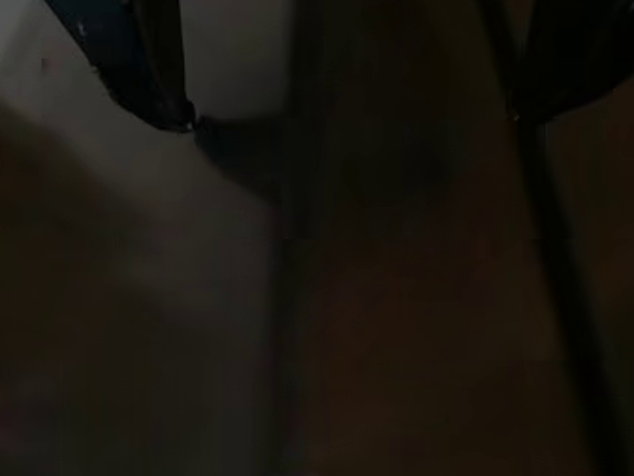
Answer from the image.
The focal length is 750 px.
The estimated depth of pixel 262,475 from the camera is 0.072 m.
The camera depth at pixel 155,40 is 0.083 m.
The camera depth at pixel 239,155 is 0.100 m.
Comparing how far pixel 168,143 and pixel 313,465 are from the camera, the farther is pixel 168,143.
